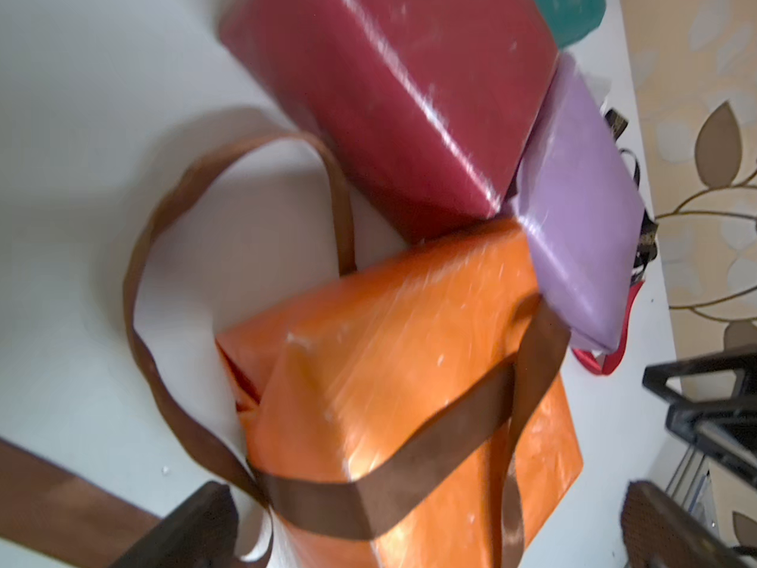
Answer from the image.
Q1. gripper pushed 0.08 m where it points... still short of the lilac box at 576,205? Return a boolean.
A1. true

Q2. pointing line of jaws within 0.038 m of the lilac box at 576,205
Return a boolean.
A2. false

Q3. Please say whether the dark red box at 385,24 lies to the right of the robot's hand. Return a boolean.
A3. false

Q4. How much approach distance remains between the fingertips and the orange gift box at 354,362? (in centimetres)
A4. 4 cm

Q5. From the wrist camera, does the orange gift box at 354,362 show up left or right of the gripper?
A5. left

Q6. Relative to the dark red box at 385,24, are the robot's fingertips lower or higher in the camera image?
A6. lower

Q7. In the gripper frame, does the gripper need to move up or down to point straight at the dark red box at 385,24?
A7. up

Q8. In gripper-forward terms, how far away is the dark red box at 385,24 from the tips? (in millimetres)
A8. 116 mm

